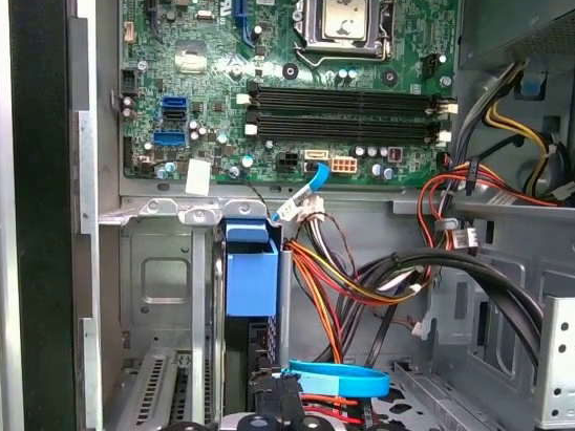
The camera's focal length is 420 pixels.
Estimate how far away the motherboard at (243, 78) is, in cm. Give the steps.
Physical span ~ 24.6 cm
Endpoints: (122, 76), (452, 82)
Span in the image = sqrt((452 - 122)**2 + (82 - 76)**2) = 330 px
Depth = focal length * physical span / span in the image = 420 * 24.6 / 330 = 31.3 cm
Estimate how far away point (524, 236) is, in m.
0.243
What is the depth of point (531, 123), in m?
0.334
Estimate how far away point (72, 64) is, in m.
0.146
